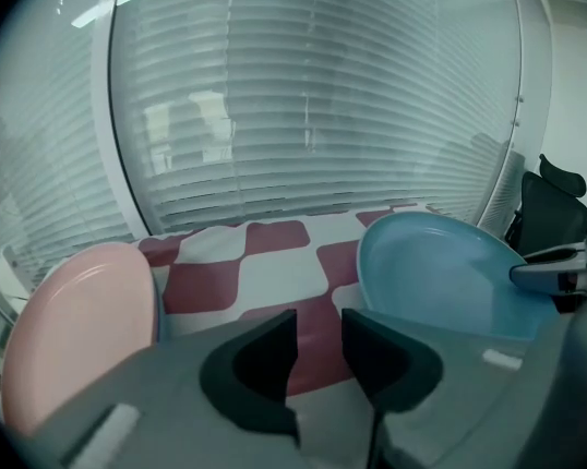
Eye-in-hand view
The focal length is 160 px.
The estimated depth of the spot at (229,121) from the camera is 19 cm.
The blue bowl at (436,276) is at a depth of 14 cm.
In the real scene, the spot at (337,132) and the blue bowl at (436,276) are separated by 24 cm, point to point.
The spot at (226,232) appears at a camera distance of 22 cm.
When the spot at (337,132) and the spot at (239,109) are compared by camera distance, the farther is the spot at (337,132).
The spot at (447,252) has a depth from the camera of 16 cm.
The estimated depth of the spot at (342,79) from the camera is 17 cm.
